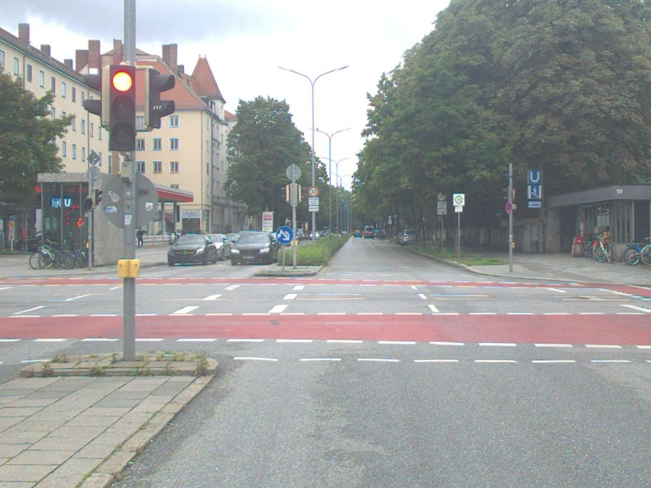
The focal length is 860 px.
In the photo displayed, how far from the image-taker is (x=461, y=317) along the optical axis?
14.7 m

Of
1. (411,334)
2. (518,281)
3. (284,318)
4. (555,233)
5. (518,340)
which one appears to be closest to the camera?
(518,340)

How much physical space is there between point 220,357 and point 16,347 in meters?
3.18

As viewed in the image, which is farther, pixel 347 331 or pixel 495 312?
pixel 495 312

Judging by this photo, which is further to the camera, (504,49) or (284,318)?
(504,49)

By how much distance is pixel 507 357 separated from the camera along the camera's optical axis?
10.3 meters

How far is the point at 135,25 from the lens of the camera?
9.32m

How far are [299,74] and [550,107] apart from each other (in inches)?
569

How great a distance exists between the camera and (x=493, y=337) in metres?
12.1

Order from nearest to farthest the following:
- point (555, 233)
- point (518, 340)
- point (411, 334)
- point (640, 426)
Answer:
1. point (640, 426)
2. point (518, 340)
3. point (411, 334)
4. point (555, 233)

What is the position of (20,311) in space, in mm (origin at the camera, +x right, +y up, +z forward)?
(-5917, -1241, 17174)

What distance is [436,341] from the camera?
11.7m

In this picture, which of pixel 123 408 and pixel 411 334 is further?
pixel 411 334

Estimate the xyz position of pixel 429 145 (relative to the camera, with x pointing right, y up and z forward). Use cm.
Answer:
(563, 508, 4608)

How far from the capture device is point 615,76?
4586cm

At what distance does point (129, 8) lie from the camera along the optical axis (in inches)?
365

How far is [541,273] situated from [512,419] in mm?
23345

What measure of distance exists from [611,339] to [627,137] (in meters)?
36.9

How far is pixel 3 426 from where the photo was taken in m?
6.61

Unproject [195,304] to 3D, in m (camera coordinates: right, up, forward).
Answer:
(-2.67, -1.19, 17.91)

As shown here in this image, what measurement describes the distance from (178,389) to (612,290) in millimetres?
16063

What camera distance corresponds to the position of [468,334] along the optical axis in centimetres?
1251

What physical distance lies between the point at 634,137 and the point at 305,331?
37977mm
